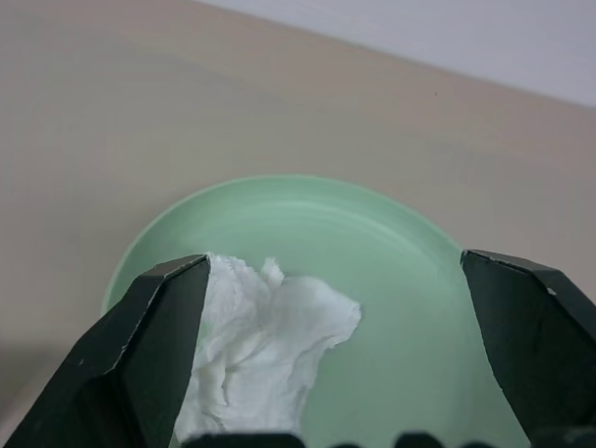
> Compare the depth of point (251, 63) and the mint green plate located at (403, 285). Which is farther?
point (251, 63)
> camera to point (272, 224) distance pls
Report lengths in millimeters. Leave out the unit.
231
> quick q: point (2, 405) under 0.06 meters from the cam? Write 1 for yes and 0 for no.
0
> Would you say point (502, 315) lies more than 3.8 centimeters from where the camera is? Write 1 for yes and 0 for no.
1
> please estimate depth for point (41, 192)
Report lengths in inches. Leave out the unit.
8.6
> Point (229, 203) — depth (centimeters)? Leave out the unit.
22.7
